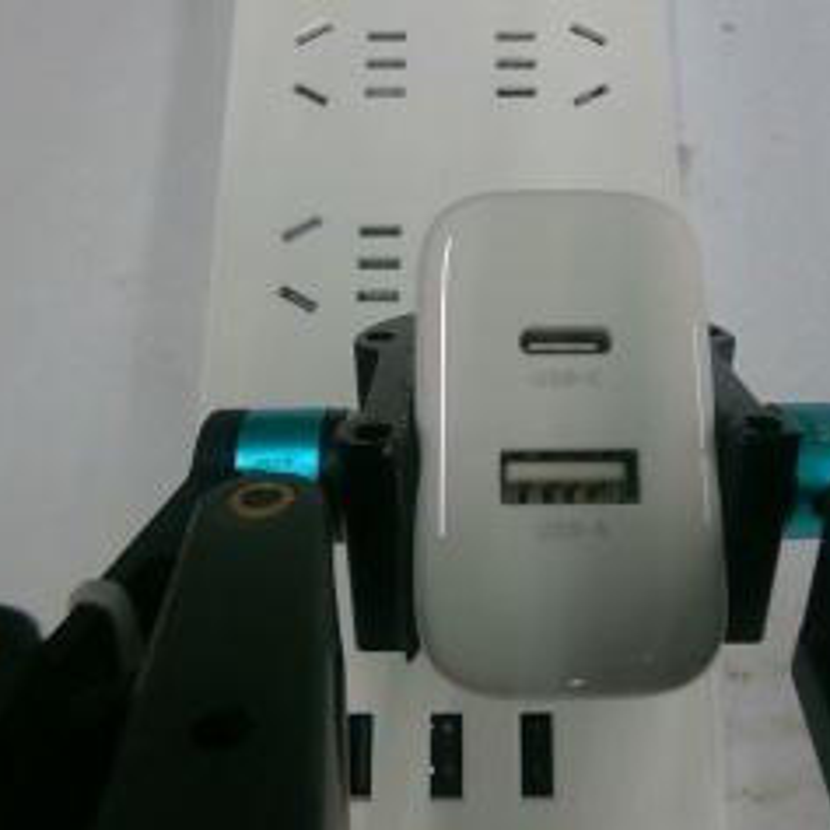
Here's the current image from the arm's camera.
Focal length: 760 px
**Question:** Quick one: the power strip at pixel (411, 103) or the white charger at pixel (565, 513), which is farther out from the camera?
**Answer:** power strip

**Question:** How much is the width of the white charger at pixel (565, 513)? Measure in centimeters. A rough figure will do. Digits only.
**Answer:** 3

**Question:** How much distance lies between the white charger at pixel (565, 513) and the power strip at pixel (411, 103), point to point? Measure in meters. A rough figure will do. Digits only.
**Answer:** 0.10

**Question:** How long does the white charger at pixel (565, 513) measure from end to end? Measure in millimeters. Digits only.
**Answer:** 60

